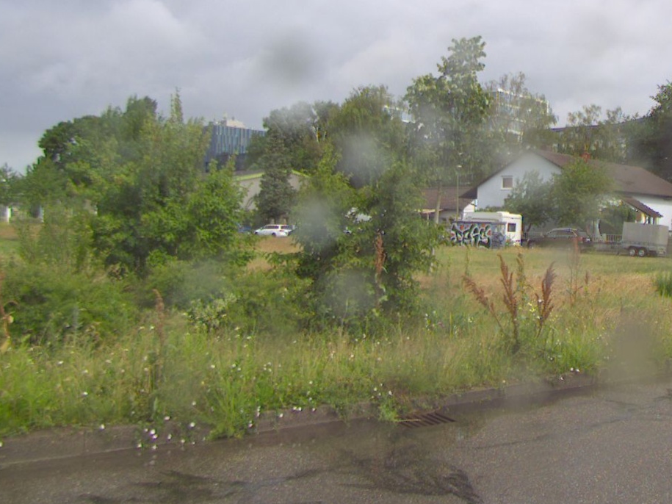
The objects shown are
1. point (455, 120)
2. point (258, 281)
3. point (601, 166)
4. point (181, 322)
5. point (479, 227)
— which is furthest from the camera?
point (601, 166)

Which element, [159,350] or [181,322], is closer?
[159,350]

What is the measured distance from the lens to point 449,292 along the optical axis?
11155 mm

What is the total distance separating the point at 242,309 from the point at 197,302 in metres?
0.50

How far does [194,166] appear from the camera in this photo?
11823 millimetres

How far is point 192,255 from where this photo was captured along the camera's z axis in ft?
31.6

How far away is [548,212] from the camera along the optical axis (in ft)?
184

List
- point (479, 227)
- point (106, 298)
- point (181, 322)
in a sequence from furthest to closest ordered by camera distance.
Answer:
point (479, 227), point (106, 298), point (181, 322)

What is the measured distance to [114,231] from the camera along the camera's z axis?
10194mm

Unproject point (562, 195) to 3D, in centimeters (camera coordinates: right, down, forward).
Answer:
(1654, -391, 5086)

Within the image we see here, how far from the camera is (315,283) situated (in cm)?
963

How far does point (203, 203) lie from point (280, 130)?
70.4 metres

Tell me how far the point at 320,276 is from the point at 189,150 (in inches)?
141

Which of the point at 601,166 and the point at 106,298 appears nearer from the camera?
the point at 106,298

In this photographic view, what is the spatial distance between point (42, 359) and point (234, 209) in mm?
3880

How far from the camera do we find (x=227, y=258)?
9.75 meters

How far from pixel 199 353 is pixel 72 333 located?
148 cm

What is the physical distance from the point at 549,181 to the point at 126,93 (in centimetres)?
2995

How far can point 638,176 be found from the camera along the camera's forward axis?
6244 cm

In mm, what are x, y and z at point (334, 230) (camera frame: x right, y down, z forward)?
(2, -255, 9036)

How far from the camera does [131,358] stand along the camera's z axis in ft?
21.2

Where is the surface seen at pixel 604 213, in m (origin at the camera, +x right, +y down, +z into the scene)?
(20.04, -2.74, 51.79)

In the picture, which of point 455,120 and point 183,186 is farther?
point 455,120
